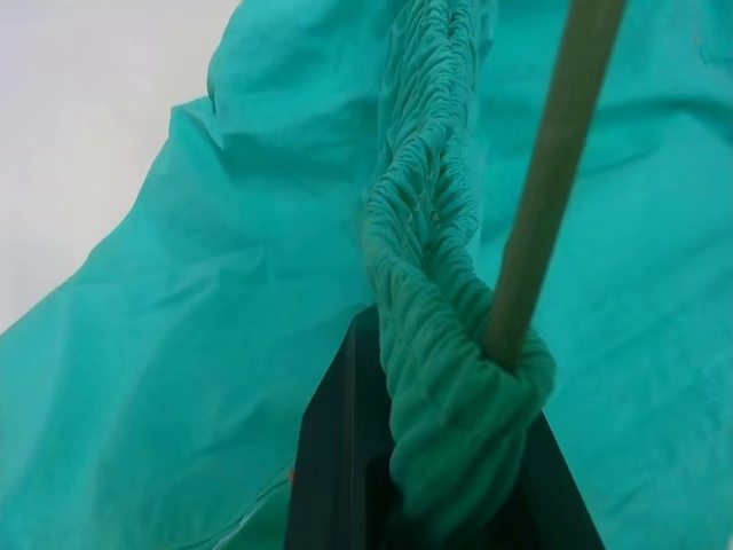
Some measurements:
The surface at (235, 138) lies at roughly 14 centimetres from the camera.
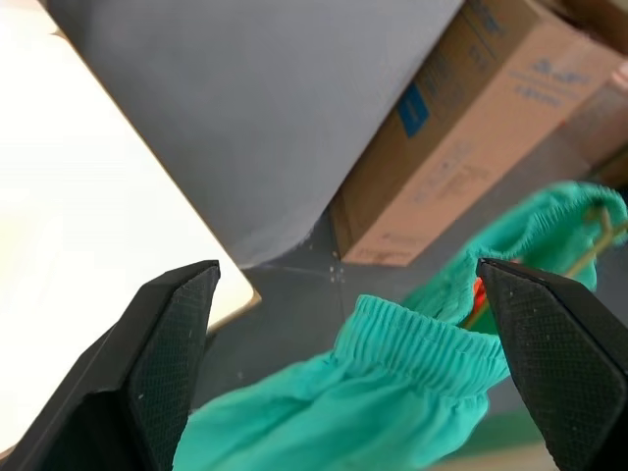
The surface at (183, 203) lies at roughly 37 centimetres from the camera.
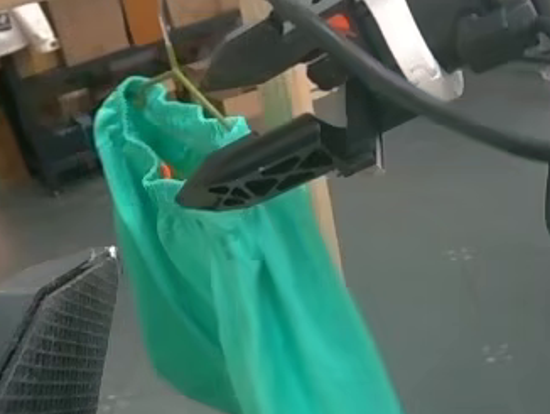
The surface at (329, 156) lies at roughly 24 centimetres from the camera.
